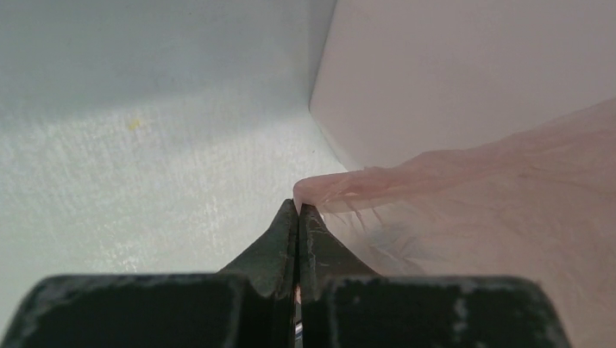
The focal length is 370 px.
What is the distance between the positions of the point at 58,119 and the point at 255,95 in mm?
83

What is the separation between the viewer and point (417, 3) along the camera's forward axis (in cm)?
14.1

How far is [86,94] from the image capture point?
133 mm

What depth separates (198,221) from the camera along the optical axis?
0.20 metres

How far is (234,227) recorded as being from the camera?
0.737 feet

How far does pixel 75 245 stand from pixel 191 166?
0.201 feet

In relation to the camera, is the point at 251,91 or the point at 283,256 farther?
the point at 251,91

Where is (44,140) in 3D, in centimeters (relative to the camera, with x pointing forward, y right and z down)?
(13.3, -9.7, -1.2)

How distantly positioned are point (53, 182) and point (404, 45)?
5.85 inches

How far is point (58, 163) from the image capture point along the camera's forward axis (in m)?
0.14

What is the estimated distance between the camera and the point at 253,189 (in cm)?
21.7

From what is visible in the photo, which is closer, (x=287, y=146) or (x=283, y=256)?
(x=283, y=256)

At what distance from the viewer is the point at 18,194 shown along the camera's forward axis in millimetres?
138

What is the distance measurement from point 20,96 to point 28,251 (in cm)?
7.0

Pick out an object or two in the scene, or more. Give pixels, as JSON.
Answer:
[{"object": "bag", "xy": [539, 179]}]

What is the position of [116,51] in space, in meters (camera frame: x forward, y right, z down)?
(0.131, -0.070, -0.045)

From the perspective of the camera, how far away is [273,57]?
174 mm

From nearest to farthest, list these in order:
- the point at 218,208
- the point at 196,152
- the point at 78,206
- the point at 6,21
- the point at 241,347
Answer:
the point at 241,347 → the point at 6,21 → the point at 78,206 → the point at 196,152 → the point at 218,208
